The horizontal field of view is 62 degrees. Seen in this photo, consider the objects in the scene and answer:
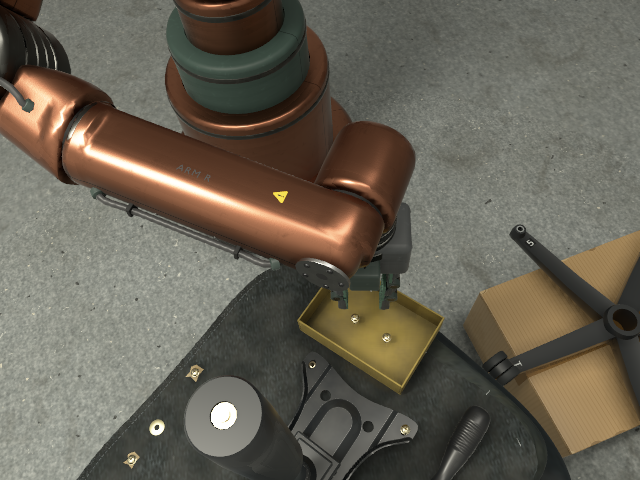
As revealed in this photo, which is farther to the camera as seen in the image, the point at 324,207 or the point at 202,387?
the point at 324,207

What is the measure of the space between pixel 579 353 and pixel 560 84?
39.68 inches

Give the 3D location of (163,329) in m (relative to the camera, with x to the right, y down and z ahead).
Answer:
(-0.418, 0.239, 1.415)

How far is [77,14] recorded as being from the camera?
6.753 ft

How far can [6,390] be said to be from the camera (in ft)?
4.474

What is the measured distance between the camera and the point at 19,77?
0.433 meters

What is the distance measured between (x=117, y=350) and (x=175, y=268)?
0.266 meters

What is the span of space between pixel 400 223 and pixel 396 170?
0.111 m

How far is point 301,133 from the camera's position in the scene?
1204 mm

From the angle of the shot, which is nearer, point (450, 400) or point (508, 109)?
point (450, 400)

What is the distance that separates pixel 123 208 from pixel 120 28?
6.009ft

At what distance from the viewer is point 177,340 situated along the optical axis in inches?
55.01

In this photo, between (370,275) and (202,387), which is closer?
(202,387)

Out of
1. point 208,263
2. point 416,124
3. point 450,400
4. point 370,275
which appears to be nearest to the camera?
point 370,275

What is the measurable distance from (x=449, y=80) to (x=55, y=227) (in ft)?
4.379

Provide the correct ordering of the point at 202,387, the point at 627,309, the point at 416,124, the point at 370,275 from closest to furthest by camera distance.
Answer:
1. the point at 202,387
2. the point at 370,275
3. the point at 627,309
4. the point at 416,124

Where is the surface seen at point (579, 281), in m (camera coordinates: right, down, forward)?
(0.547, 0.088, 1.117)

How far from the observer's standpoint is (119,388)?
1.347 meters

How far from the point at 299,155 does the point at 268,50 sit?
278 millimetres

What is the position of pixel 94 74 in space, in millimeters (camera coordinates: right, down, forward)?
(-806, -591, 1894)

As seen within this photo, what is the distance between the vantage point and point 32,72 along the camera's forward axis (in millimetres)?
434

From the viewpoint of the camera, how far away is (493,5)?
1.927 meters

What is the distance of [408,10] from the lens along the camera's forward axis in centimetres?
194.4
